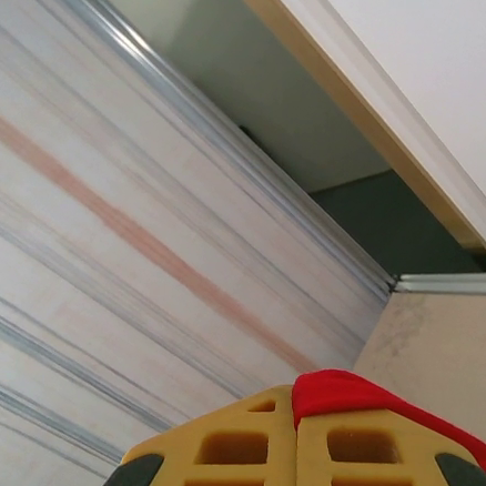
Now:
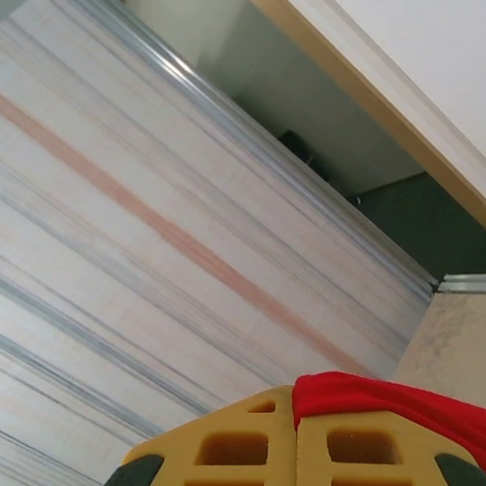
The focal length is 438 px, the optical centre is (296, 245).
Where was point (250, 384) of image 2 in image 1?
[198, 386]
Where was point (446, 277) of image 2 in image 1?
[403, 277]
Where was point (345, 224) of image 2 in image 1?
[304, 219]
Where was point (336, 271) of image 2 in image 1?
[293, 267]
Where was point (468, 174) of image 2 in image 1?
[434, 171]
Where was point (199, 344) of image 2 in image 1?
[144, 343]
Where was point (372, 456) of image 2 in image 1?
on the gripper
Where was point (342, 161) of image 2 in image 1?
[294, 160]
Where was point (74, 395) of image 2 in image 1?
out of view
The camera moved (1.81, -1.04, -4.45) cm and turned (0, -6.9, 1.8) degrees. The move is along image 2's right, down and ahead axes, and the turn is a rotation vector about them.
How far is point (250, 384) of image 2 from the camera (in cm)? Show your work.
Match in image 1: (198, 386)
Lens distortion: small
Without the rotation = (198, 386) rotated by (0, 6.9, -1.8) degrees = (257, 386)
Disparity in x = 257 - 250 = 7 px, too small to triangulate
Estimated depth ≈ 82.9 cm
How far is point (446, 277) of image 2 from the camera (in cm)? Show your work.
Match in image 1: (403, 277)
Lens distortion: small
Without the rotation = (403, 277) rotated by (0, 6.9, -1.8) degrees = (462, 274)
Disparity in x = 462 - 446 = 16 px
Pixels from centre = 462 - 296 = 166 px
Depth = (focal length · move right - pixels from centre · move ahead) / disparity = (438 · 1.81 - 166 · (-4.45)) / 16 = (792.78 - (-738.7)) / 16 = 1531.48 / 16 = 95.7 cm
